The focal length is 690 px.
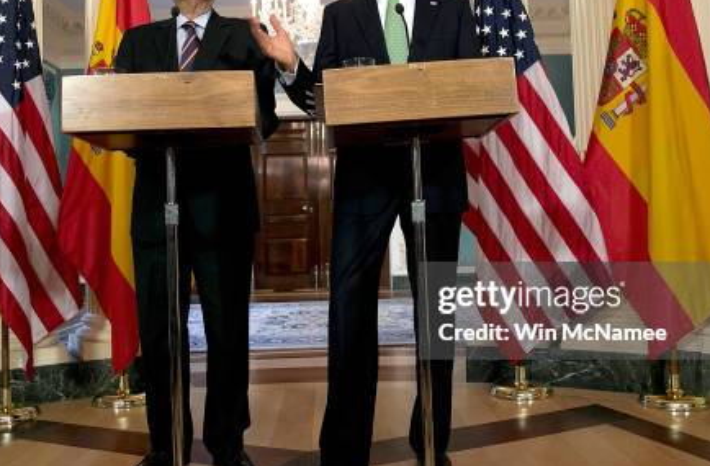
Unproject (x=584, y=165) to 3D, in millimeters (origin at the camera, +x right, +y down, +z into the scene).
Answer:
(1010, -297, 3083)

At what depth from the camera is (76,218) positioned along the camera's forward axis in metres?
2.99

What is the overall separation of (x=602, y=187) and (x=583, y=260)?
33 cm

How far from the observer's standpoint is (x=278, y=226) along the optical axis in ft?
27.0

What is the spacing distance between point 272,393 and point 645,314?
1.74 meters

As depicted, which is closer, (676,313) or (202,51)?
(202,51)

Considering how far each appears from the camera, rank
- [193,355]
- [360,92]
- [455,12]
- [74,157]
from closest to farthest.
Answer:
[360,92], [455,12], [74,157], [193,355]

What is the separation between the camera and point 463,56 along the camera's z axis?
6.61 feet

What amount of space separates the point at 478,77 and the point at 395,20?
63 centimetres

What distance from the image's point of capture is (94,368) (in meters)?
3.39

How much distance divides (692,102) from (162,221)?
2207mm

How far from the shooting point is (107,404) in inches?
125

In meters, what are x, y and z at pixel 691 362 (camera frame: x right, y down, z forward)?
(1.50, 0.57, 3.18)

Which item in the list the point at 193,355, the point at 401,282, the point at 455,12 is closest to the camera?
the point at 455,12

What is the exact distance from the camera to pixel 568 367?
11.2 feet

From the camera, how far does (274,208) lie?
8222 mm

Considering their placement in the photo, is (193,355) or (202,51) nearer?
(202,51)

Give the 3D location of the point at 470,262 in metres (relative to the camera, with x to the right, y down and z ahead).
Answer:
(1.42, 0.36, 8.66)

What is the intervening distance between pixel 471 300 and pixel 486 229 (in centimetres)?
50

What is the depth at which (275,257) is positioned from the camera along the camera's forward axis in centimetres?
818

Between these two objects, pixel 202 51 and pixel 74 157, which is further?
pixel 74 157

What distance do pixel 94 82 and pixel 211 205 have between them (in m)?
0.64

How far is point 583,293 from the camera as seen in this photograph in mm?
3171
